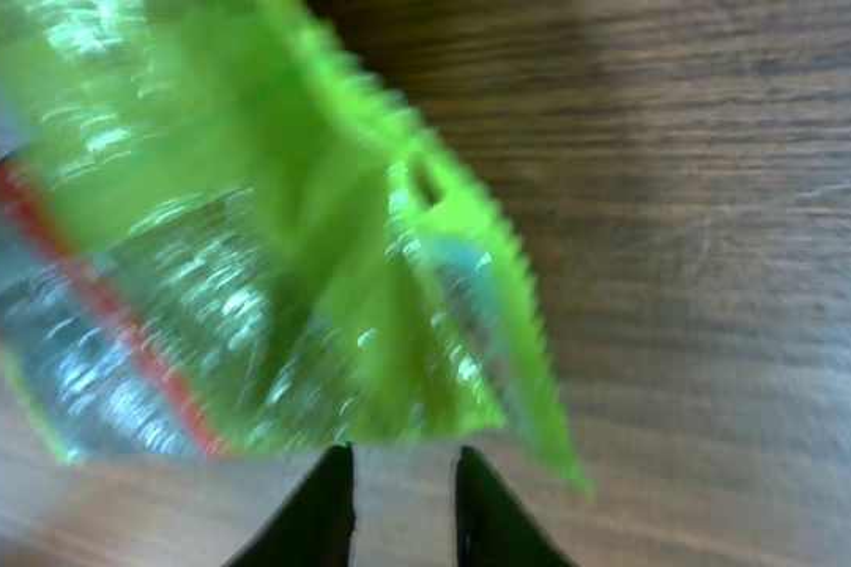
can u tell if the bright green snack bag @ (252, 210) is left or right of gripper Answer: Left, no doubt.
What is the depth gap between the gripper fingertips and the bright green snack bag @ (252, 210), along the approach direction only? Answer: Close to 0.7 centimeters.
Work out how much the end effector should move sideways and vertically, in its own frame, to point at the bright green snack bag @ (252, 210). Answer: The gripper should go 2.4 centimeters left and 4.8 centimeters up.
